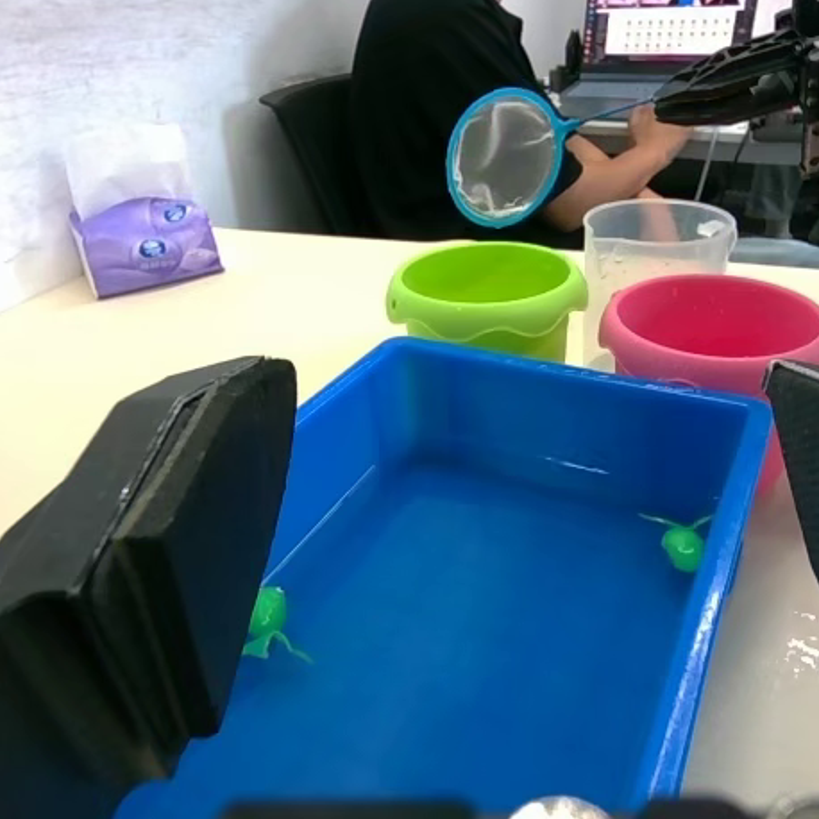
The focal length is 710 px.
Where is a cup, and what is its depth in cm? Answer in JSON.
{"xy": [496, 312], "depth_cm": 37.6}
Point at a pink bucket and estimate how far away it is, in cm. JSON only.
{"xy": [694, 329], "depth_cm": 41.4}
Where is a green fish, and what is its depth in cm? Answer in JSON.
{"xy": [269, 616], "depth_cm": 27.2}
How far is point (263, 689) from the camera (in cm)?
27.1
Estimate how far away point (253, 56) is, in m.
0.93
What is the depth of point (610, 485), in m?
0.35
